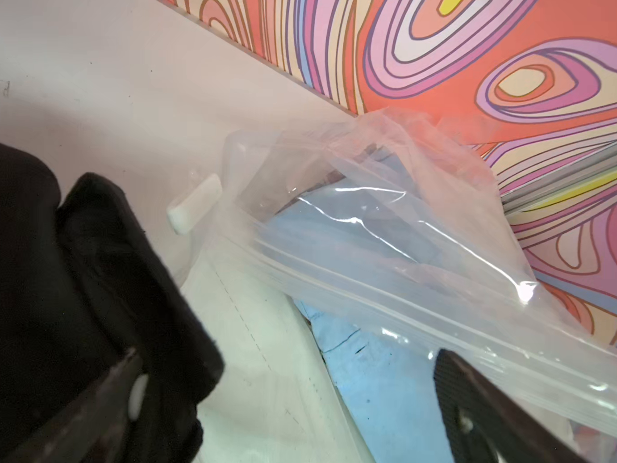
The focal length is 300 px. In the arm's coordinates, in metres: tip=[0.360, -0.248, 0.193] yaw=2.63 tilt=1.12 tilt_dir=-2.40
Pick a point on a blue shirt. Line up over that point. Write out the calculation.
Blue shirt: pixel (383, 400)
Where the gripper would land: (160, 387)
Error right in the picture: about 0.199 m
Error up in the picture: about -0.009 m
Picture right, in the arm's axes = (cos(yaw), sin(yaw)) = (cos(2.63), sin(2.63)) = (-0.872, 0.490)
Picture up, in the arm's axes = (-sin(yaw), cos(yaw)) = (-0.490, -0.872)
Move = error right * picture right + error up * picture up = 0.199 * (-0.872, 0.490) + (-0.009) * (-0.490, -0.872) = (-0.169, 0.105) m
New position = tip + move = (0.360, -0.248) + (-0.169, 0.105) = (0.191, -0.143) m
Length of the move = sqrt((-0.169)^2 + 0.105^2) = 0.199 m
Already lined up (within 0.02 m)? 0.199 >= 0.02, so no
